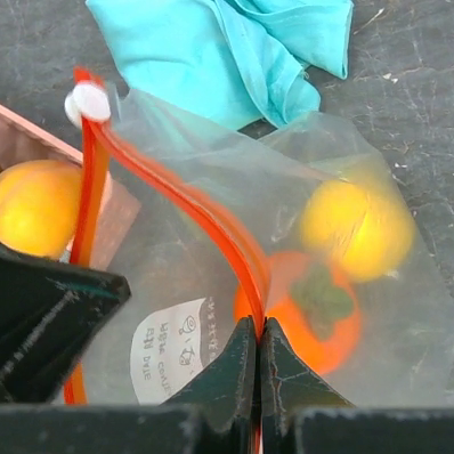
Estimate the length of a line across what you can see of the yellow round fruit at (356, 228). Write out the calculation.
Actual span ≈ 6.8 cm
Endpoints: (336, 260), (382, 191)
Span in pixels = √((382 − 336)² + (260 − 191)²) = 83 px
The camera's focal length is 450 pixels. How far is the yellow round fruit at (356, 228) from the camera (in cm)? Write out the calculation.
Depth = focal length × actual span ÷ span in pixels = 450 × 6.8 ÷ 83 = 36.9 cm
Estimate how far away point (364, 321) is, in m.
0.368
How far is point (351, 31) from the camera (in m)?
0.386
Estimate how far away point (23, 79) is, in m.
0.428
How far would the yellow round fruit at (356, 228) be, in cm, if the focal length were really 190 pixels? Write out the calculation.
Depth = focal length × actual span ÷ span in pixels = 190 × 6.8 ÷ 83 = 15.6 cm
